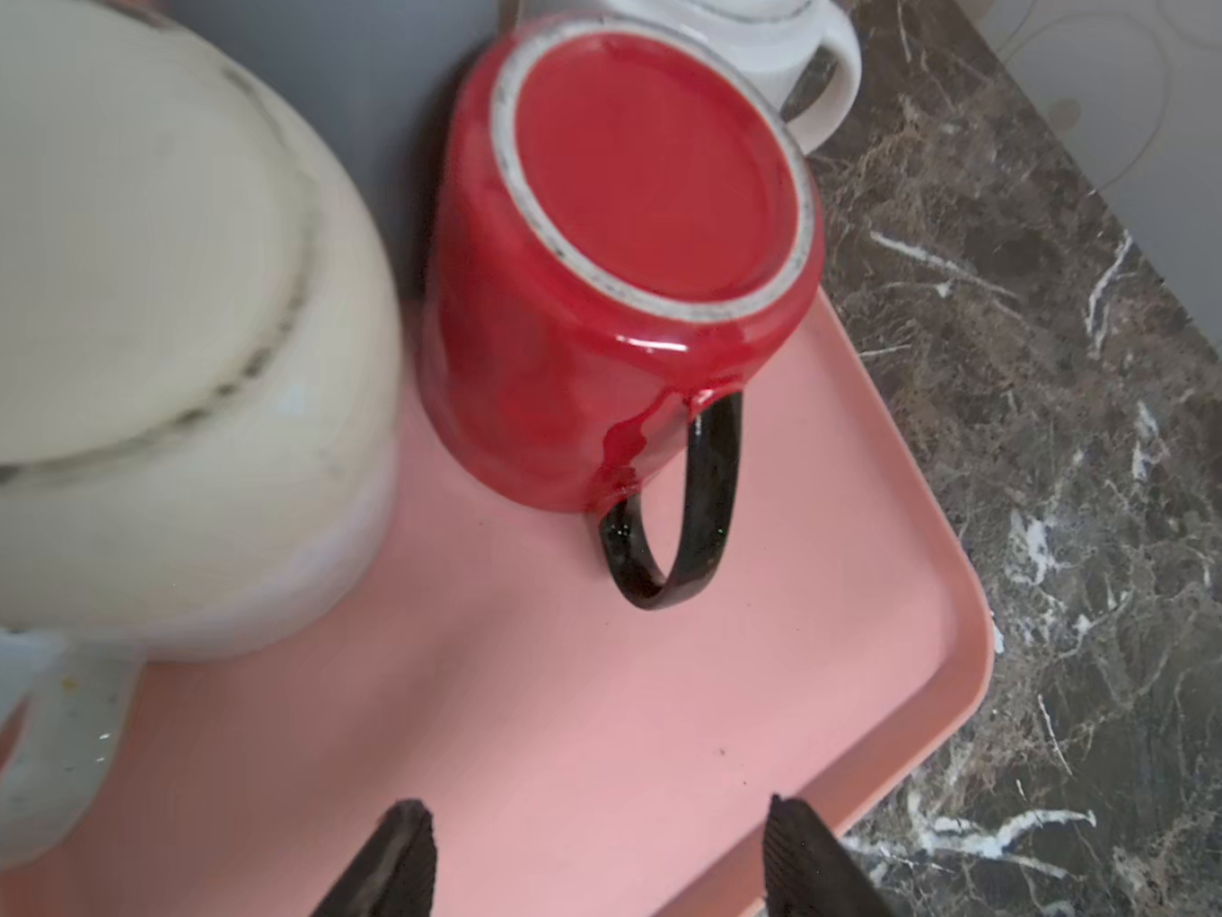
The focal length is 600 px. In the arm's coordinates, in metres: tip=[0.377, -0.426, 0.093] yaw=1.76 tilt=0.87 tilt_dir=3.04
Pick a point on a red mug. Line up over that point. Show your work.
Red mug: at (621, 263)
Where the gripper would land: (505, 801)
Gap right in the picture: about -0.001 m
Gap up in the picture: about 0.090 m
Picture right, in the arm's axes = (cos(yaw), sin(yaw)) = (cos(1.76), sin(1.76)) = (-0.188, 0.982)
Picture up, in the arm's axes = (-sin(yaw), cos(yaw)) = (-0.982, -0.188)
Move = gap right * picture right + gap up * picture up = -0.001 * (-0.188, 0.982) + 0.090 * (-0.982, -0.188) = (-0.088, -0.018) m
Target = tip + move = (0.377, -0.426) + (-0.088, -0.018) = (0.289, -0.444) m
Distance to move = sqrt((-0.088)^2 + (-0.018)^2) = 0.090 m
Lined up to begin with (within 0.02 m)? 0.090 >= 0.02, so no
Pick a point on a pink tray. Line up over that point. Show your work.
Pink tray: at (585, 748)
Where the gripper would land: (505, 801)
Gap right in the picture: about 0.021 m
Gap up in the picture: about 0.011 m
Picture right, in the arm's axes = (cos(yaw), sin(yaw)) = (cos(1.76), sin(1.76)) = (-0.188, 0.982)
Picture up, in the arm's axes = (-sin(yaw), cos(yaw)) = (-0.982, -0.188)
Move = gap right * picture right + gap up * picture up = 0.021 * (-0.188, 0.982) + 0.011 * (-0.982, -0.188) = (-0.015, 0.019) m
Target = tip + move = (0.377, -0.426) + (-0.015, 0.019) = (0.362, -0.407) m
Distance to move = sqrt((-0.015)^2 + 0.019^2) = 0.024 m
Lined up to begin with (within 0.02 m)? 0.024 >= 0.02, so no
